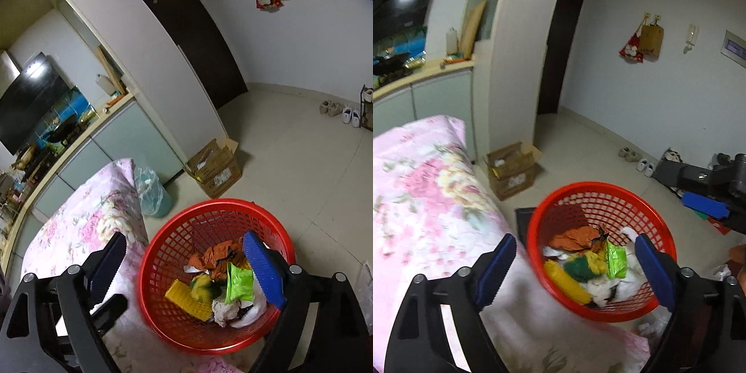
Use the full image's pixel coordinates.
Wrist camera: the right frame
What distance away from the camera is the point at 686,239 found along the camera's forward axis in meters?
1.03

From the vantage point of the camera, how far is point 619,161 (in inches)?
63.51

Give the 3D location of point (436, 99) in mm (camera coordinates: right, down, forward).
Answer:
(-720, -499, 744)

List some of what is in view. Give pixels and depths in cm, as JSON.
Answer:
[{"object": "red basket", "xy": [658, 221], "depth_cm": 24.3}]

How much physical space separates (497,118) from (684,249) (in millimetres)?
1470

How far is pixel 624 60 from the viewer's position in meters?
1.39

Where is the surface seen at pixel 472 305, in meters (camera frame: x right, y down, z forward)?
(-0.034, 0.045, 0.050)

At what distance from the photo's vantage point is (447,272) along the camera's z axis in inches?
4.89

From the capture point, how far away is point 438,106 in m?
0.78

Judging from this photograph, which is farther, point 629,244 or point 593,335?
point 629,244

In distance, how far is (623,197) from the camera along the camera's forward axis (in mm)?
277

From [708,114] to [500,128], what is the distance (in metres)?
1.68

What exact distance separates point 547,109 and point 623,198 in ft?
7.23

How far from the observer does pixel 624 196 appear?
0.28 m

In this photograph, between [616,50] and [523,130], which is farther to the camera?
[616,50]

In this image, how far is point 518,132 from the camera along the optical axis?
1.04 metres

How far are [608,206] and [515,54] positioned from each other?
84.5 cm

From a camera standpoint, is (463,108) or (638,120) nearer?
(463,108)
